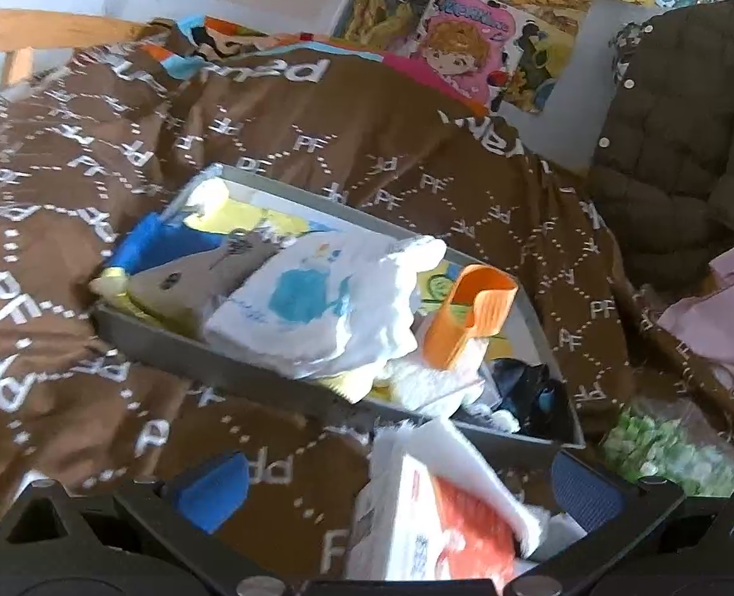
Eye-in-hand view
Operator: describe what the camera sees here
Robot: A shallow grey box of cloth items and other odds and ends sits on a brown patterned bedspread, with gripper fingers and an open white and red package in the foreground.
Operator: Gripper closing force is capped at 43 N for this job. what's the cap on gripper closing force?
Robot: 43 N
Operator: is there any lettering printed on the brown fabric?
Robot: Yes, it has white letters printed on it.
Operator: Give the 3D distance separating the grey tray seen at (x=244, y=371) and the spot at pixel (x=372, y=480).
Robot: 97 mm
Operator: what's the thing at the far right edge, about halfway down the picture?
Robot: It's a piece of pink fabric.
